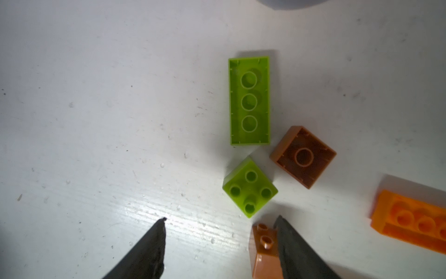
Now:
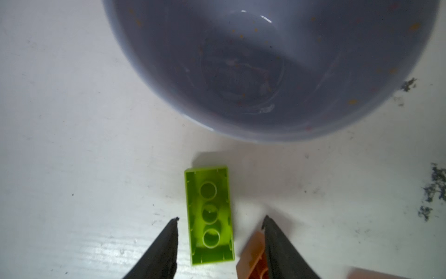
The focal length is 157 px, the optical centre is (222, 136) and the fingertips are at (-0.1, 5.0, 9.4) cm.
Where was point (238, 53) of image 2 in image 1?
out of view
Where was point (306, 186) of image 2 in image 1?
[345, 89]
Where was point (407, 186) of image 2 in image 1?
out of view
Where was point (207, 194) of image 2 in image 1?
[248, 82]
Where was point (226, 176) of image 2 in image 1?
[267, 65]
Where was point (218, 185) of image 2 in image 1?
[259, 75]
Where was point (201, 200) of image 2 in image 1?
[241, 89]
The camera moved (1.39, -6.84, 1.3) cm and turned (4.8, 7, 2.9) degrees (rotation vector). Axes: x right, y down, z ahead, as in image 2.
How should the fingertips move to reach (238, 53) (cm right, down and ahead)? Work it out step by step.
Same point in image 1: out of view, so can't triangulate
Depth ≈ 12.0 cm
Right of the camera ≈ 1.2 cm
Down from the camera ≈ -6.0 cm
From the fingertips = (right, down, depth) - fingertips = (1.2, -6.0, 12.0) - (-0.1, 5.0, 9.4) = (1.3, -11.0, 2.6) cm
Between the fingers? no
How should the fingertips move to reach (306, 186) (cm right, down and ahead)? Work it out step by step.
Same point in image 1: (345, 89)
Lens distortion: small, but non-square pixels can throw off triangulation
Depth ≈ 13.2 cm
Right of the camera ≈ 7.0 cm
Down from the camera ≈ 3.9 cm
From the fingertips = (right, down, depth) - fingertips = (7.0, 3.9, 13.2) - (-0.1, 5.0, 9.4) = (7.1, -1.1, 3.8) cm
Between the fingers? no
